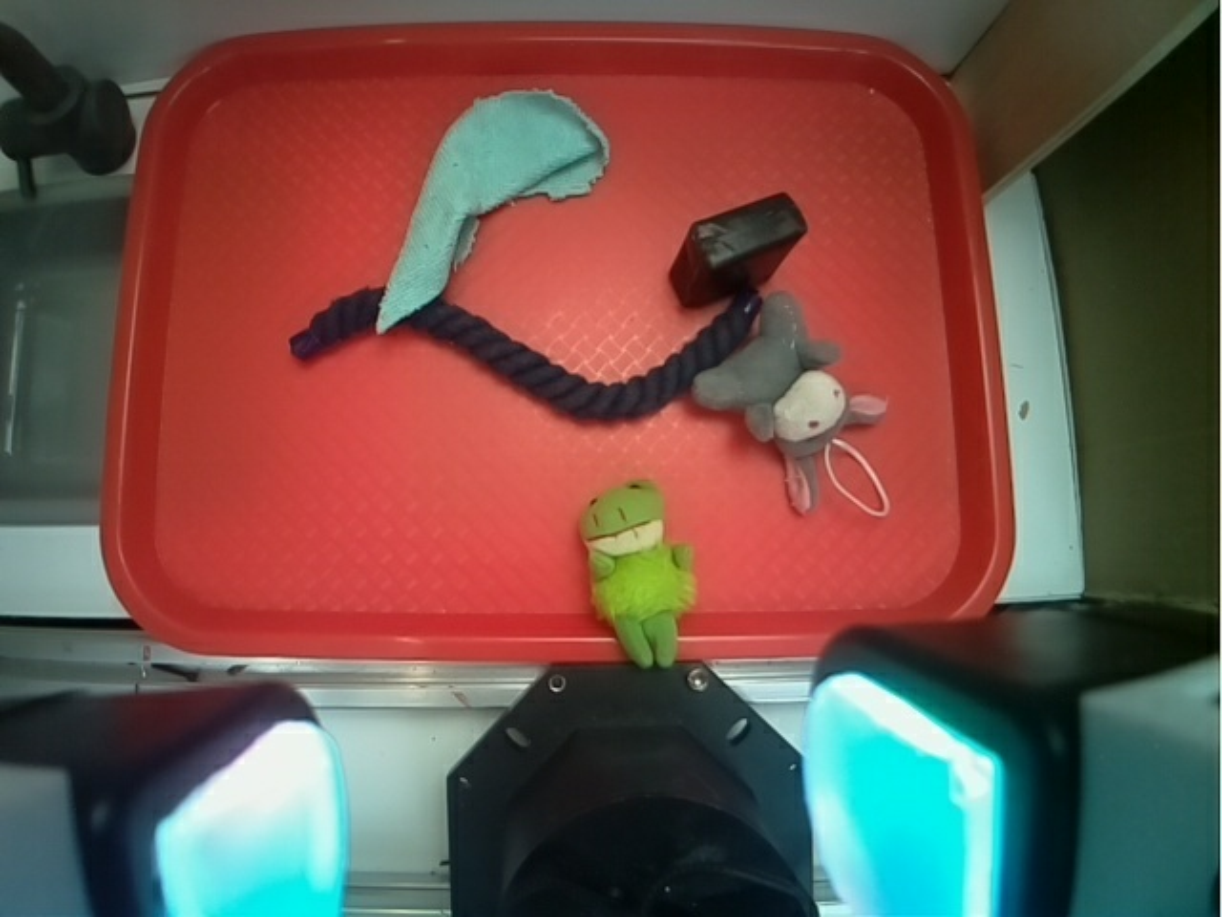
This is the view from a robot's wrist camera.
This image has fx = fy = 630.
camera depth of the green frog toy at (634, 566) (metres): 0.255
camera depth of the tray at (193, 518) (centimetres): 28.7
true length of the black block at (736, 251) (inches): 2.4
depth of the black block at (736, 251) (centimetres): 25.6
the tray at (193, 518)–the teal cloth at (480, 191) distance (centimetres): 20.2
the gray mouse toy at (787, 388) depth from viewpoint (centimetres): 26.5
